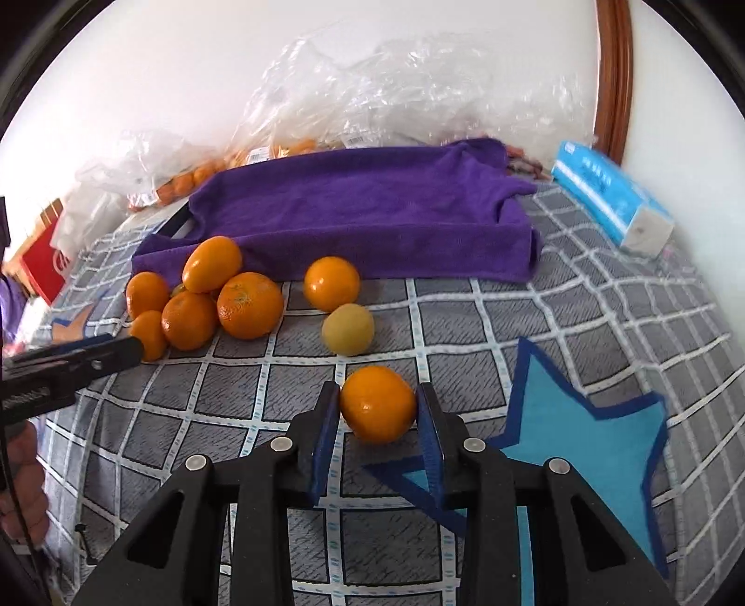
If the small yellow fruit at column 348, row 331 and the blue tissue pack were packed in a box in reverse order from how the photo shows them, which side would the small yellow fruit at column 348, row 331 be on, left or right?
right

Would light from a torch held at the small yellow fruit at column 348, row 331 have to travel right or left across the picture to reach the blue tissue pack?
right

